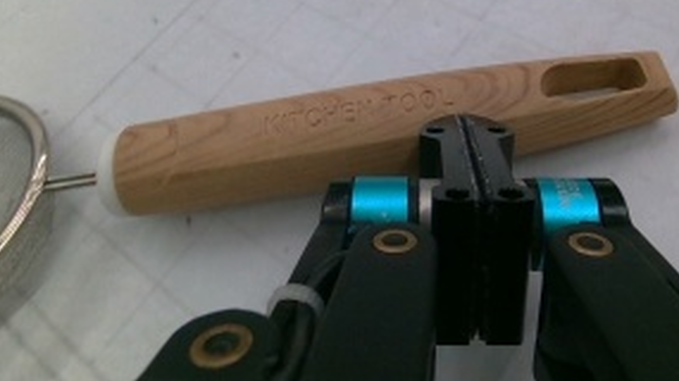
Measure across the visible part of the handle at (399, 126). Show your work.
Physical size ≈ 11.9 cm
Endpoints: (98, 180), (671, 79)
Size in pixels = √((671 − 98)² + (180 − 79)²) = 582 px
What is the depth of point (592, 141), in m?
0.11
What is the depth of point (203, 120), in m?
0.11
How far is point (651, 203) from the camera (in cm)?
11.0
